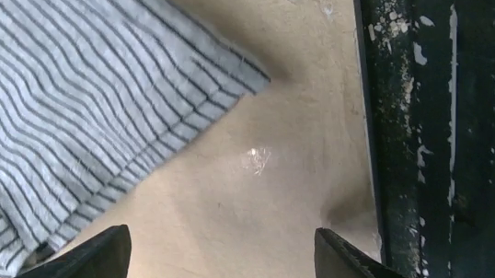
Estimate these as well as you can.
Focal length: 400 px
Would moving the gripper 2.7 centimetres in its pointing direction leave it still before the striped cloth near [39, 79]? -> Yes.
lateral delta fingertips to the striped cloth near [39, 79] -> About 6.9 centimetres to the left, I think.
